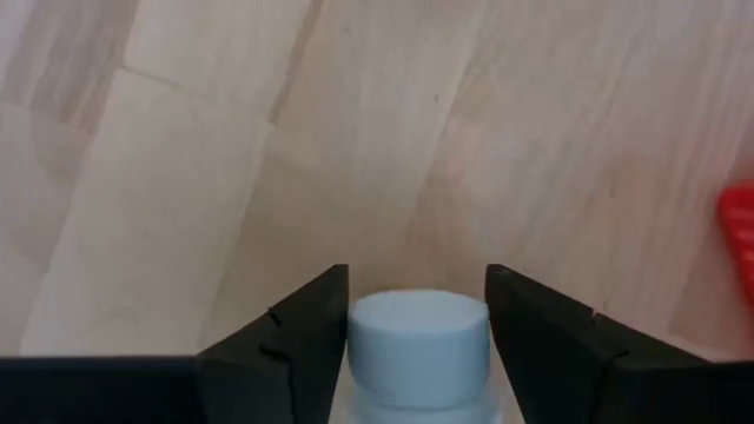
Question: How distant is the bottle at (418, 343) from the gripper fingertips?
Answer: Approximately 3.0 centimetres.

